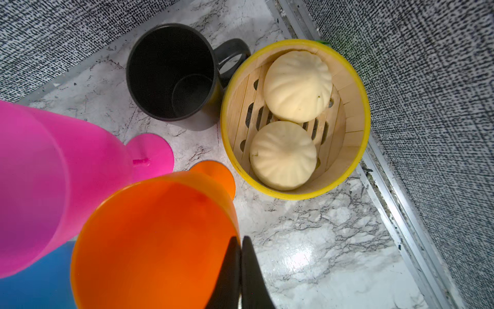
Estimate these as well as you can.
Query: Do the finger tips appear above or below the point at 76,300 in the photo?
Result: Above.
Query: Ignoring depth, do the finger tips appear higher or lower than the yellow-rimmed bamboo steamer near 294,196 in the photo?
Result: Lower.
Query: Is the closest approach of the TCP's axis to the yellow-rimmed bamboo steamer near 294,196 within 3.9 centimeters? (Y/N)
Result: N.
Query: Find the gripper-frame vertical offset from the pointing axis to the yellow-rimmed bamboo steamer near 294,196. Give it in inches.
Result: Down: 1.4 inches.
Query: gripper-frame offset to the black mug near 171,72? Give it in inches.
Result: Left: 3.4 inches, up: 2.9 inches, forward: 6.5 inches.
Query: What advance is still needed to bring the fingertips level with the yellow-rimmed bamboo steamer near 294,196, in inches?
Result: 3.3 inches.
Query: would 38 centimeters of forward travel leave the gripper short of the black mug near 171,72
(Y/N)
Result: N.
